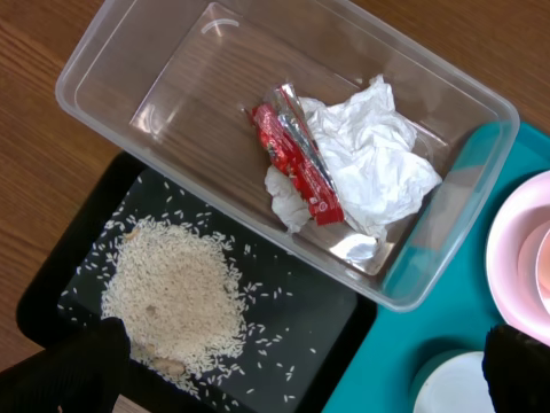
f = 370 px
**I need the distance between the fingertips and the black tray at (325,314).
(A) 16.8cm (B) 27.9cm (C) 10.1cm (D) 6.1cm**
(B)

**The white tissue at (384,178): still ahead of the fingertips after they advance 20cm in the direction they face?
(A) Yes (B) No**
(A)

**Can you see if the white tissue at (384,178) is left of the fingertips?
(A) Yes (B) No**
(B)

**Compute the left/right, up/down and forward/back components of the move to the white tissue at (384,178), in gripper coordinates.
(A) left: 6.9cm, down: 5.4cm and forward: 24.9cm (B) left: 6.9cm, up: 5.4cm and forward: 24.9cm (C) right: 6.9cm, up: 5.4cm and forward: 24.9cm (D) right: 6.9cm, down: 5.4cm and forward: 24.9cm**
(D)

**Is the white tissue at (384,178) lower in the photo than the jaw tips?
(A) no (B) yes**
(A)

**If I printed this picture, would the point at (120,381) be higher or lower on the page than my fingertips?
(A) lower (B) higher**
(A)

